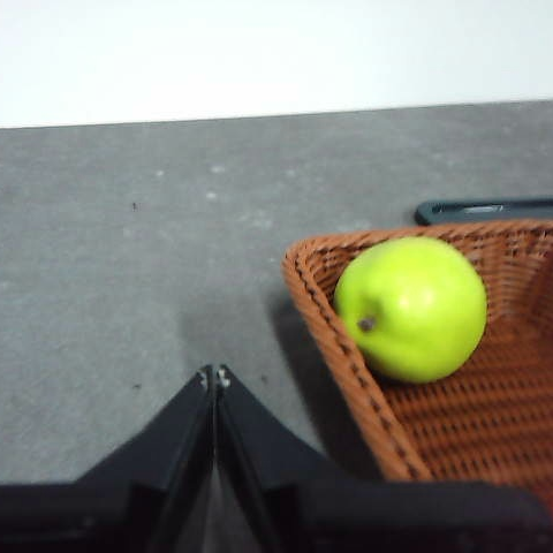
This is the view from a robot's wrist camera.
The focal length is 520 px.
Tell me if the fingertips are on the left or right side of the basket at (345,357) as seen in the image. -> left
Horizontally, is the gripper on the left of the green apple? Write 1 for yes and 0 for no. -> 1
